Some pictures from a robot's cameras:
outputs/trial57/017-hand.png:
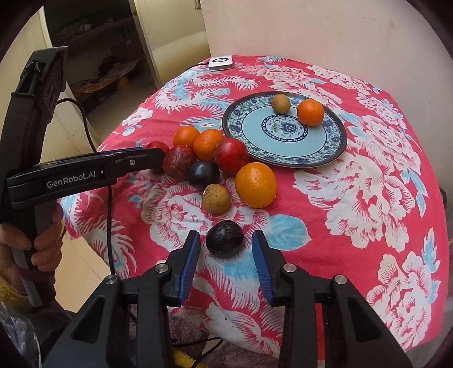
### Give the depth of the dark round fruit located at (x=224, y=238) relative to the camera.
Roughly 113 mm.

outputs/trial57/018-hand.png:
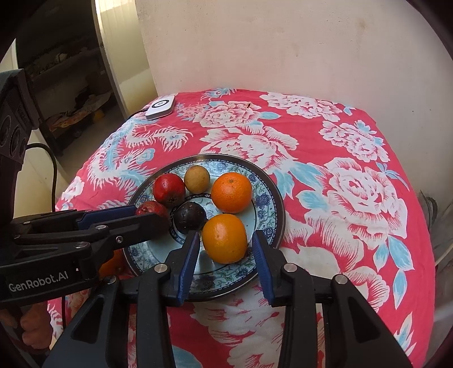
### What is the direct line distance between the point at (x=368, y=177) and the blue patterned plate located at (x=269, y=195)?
Roughly 141 mm.

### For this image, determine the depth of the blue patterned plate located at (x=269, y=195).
Roughly 153 mm.

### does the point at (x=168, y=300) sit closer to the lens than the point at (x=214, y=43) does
Yes.

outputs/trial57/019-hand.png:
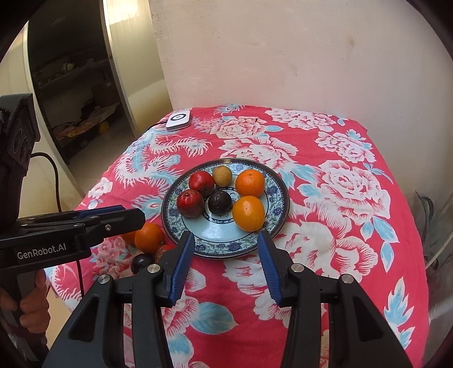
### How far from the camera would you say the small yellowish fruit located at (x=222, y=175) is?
Roughly 215 mm.

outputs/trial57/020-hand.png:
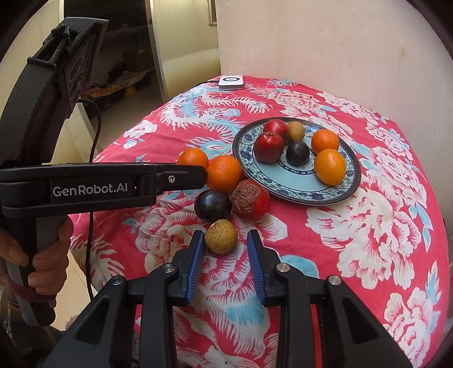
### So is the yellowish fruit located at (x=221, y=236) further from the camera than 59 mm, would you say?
Yes.

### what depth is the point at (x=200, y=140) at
Roughly 221 mm.

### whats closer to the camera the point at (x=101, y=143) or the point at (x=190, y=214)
The point at (x=190, y=214).

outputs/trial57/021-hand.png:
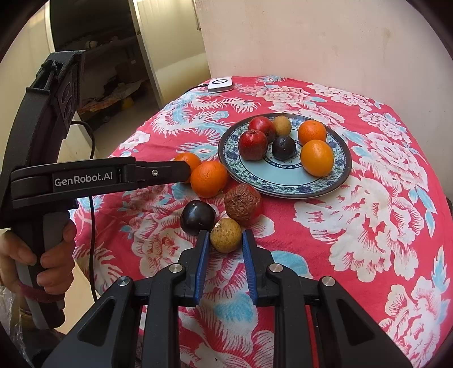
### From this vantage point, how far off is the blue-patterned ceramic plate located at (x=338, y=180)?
Roughly 135 mm.

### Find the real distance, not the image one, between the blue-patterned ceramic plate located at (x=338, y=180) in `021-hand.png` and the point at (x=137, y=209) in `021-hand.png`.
Roughly 199 mm.

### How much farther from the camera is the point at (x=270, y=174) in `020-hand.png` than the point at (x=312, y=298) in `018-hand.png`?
113 mm.

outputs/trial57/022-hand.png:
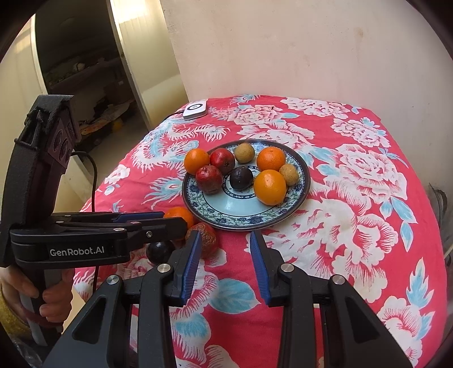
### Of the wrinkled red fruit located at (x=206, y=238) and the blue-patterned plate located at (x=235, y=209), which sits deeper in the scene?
The blue-patterned plate.

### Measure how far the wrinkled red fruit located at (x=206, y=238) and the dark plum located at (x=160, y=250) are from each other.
Roughly 45 mm.

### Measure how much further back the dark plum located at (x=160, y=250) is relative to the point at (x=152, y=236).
Roughly 24 mm.

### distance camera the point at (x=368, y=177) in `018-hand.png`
Roughly 165 mm.

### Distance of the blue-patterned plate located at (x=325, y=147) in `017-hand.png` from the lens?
Roughly 165 mm.

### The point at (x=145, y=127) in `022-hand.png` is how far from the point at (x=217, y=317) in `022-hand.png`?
Roughly 2417 mm.

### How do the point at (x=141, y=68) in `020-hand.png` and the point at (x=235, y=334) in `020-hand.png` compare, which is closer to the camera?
The point at (x=235, y=334) in `020-hand.png`.

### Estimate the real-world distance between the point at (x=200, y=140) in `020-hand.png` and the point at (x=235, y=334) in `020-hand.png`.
Roughly 214 mm.

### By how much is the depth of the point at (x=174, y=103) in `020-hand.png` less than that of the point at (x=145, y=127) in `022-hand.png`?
1728 mm.

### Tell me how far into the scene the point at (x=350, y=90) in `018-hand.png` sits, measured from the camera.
Roughly 273 mm.

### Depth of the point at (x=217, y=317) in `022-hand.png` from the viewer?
Roughly 111 mm.

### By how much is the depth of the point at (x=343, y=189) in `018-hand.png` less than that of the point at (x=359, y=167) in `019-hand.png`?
69 mm.

